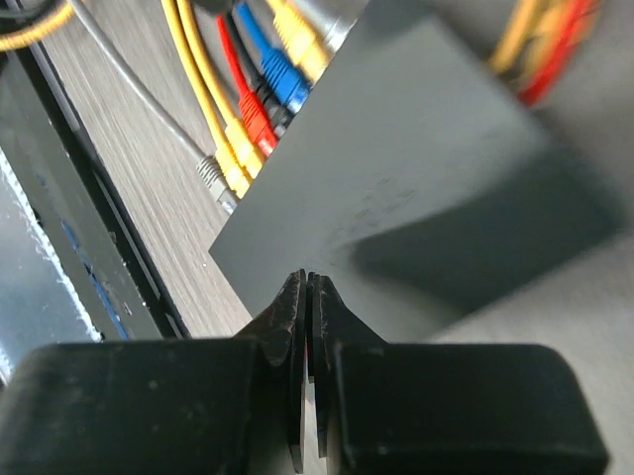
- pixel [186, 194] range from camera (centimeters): 25
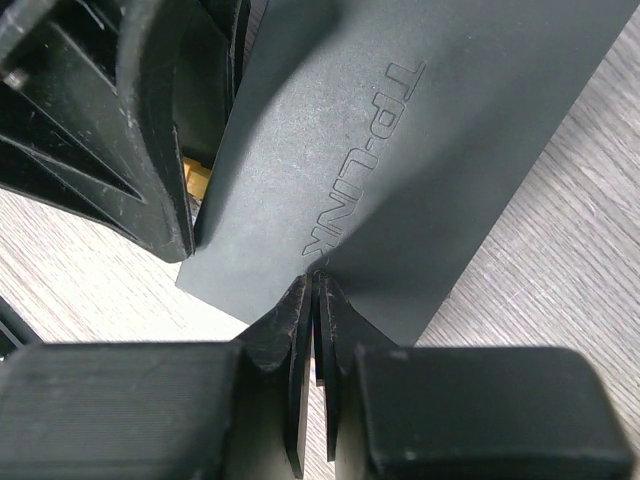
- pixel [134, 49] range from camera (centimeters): 7
